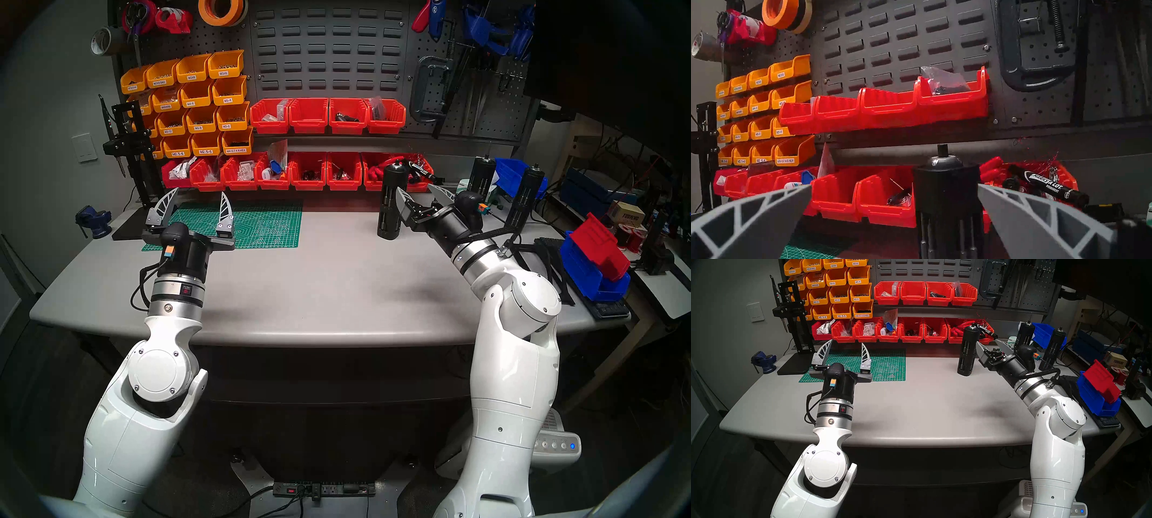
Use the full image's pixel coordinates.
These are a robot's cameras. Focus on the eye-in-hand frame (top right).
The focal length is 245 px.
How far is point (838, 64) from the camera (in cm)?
64.7
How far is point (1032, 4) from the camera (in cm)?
45.2
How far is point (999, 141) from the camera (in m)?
0.499
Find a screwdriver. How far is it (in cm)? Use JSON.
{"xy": [952, 258], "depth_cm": 20.4}
